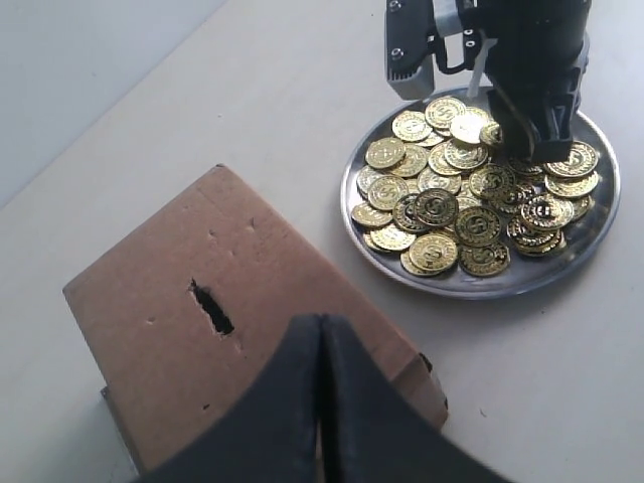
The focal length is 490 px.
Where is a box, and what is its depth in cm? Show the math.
Position in the image: (175, 366)
Endpoints: (131, 451), (347, 281)
Span in pixels = sqrt((347 - 131)^2 + (451 - 281)^2) = 275 px
Actual span ≈ 13.6 cm
Depth = focal length * actual span / span in pixels = 490 * 13.6 / 275 = 24.2 cm
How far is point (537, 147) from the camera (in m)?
0.314
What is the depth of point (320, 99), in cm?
50.1
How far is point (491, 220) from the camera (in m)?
0.365
